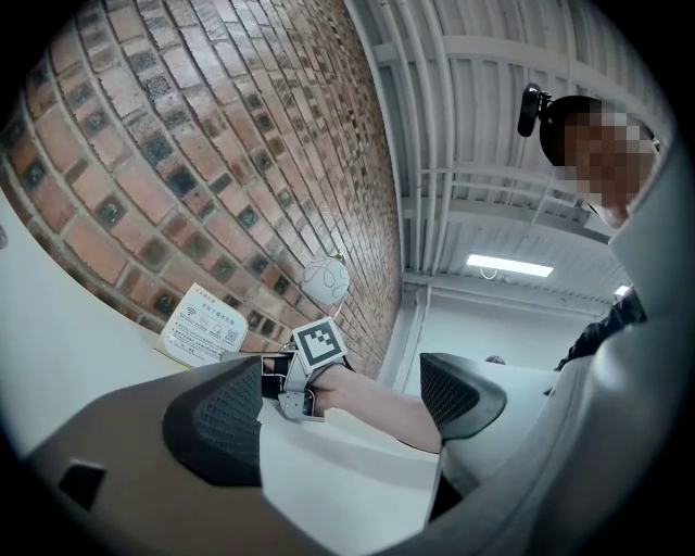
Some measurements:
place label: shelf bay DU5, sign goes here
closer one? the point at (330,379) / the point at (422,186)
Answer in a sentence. The point at (330,379) is in front.
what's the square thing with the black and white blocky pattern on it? it's a printed square marker, the kind cameras use for tracking, fixed to a device by someone's arm.
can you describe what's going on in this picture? it's a fisheye view from a gripper at a white table beside a brick wall. a person's arm reaches across near a metal device, and someone with a blurred face leans in on the right. overhead there's a white ceiling with pipes and beams.
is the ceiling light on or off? the ceiling light is on.
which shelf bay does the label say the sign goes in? bay DU5
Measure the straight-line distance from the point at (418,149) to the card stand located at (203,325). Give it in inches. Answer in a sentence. It comes to 68.5in.
